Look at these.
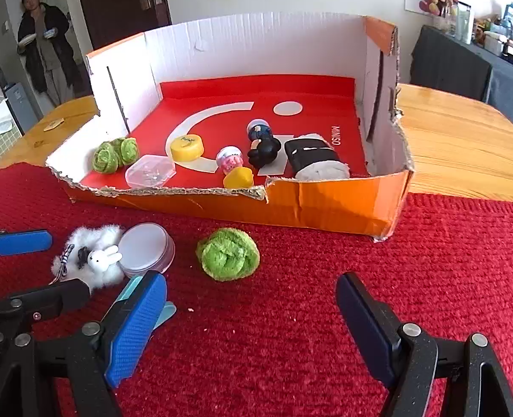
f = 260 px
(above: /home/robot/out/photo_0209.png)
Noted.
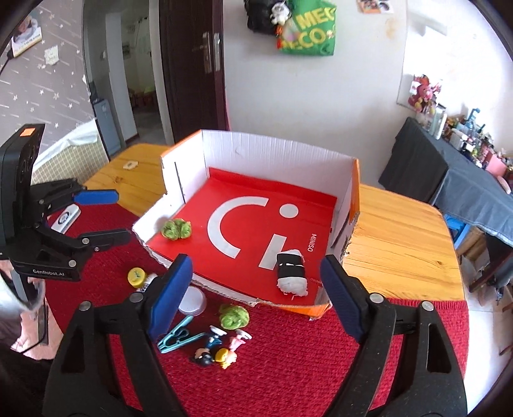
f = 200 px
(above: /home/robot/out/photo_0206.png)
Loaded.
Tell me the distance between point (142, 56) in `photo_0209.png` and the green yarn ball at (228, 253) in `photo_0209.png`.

29.7 cm

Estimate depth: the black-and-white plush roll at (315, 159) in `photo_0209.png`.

16.5 cm

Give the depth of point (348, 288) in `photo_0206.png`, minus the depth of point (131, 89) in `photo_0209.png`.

-19.5 cm

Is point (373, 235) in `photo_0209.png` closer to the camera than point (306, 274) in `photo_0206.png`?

yes

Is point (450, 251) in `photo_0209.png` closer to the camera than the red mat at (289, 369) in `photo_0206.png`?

yes

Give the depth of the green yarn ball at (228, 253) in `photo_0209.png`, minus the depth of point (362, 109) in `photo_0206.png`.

-90.0 cm

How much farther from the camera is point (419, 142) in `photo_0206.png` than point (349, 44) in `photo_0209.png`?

46.6 cm

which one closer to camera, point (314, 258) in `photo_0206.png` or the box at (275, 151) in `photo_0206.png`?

point (314, 258) in `photo_0206.png`

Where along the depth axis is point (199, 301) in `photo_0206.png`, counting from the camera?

21.3 cm

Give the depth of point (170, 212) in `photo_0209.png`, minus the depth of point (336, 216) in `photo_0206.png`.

-14.2 cm

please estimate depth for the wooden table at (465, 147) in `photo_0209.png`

22.3 cm

